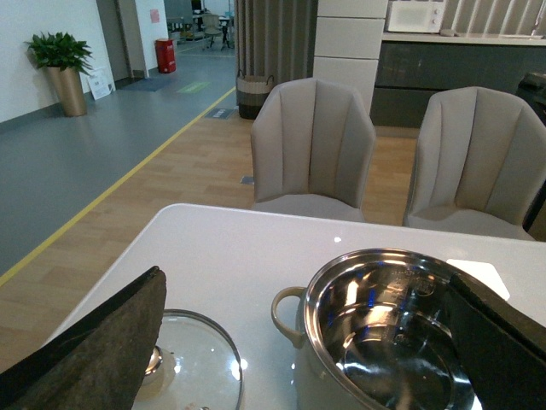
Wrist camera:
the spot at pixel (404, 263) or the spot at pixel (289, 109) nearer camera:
spot at pixel (404, 263)
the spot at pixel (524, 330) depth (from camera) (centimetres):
7.4
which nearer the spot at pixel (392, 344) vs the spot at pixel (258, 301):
spot at pixel (392, 344)
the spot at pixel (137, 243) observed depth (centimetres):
71.8
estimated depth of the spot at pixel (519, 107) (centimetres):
124.0
